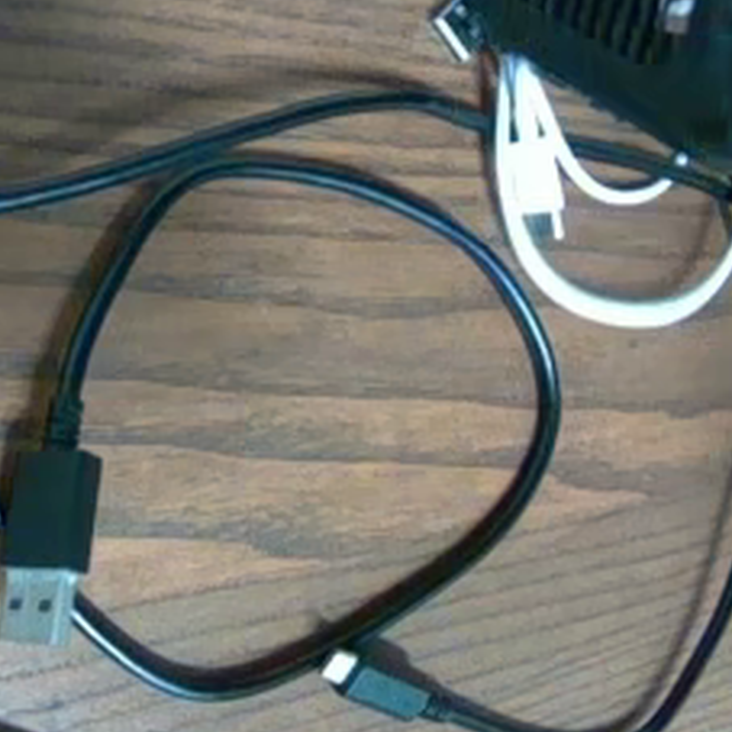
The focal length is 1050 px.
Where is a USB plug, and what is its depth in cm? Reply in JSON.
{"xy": [46, 530], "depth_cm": 18.3}
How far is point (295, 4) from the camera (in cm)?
22.7
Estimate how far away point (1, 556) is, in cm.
18.4
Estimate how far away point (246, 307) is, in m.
0.218
